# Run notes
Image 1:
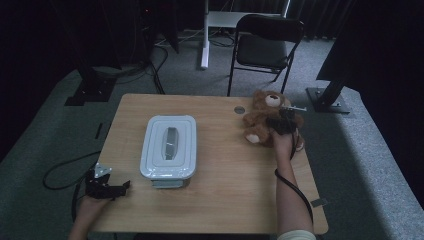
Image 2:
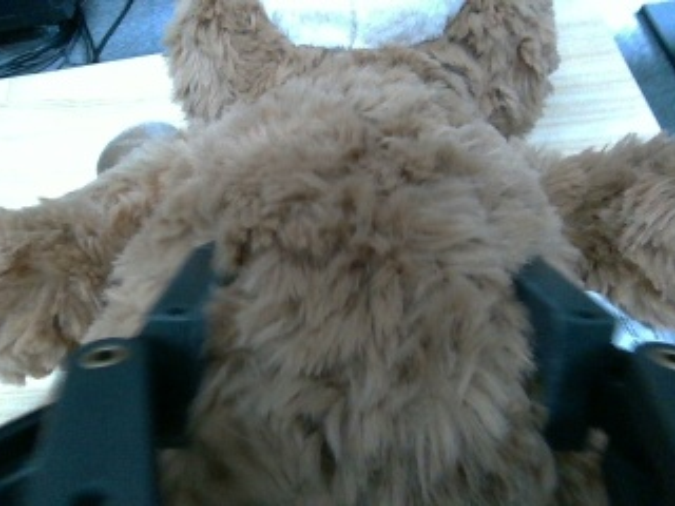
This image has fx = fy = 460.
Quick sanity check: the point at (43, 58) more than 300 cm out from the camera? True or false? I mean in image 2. false
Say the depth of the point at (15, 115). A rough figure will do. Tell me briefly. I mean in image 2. It's 27 cm away.
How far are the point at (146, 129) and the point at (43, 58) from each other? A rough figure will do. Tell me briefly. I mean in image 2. Straight line: 144 cm.
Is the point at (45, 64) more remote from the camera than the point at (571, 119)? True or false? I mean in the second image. true
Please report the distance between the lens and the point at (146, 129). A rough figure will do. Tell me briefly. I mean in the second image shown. Roughly 25 cm.
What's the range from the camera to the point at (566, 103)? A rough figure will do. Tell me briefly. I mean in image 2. Depth: 22 cm.
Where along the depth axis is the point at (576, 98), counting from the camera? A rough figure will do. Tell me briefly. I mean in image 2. Roughly 23 cm.
